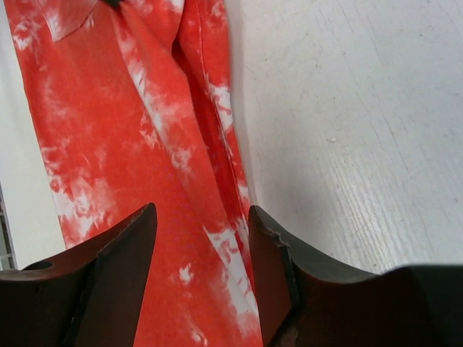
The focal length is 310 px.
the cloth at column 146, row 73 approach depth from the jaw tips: 13.7cm
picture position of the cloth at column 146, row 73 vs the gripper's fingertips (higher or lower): Higher
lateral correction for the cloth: Left 4.9cm
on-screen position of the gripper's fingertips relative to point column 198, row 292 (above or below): Above
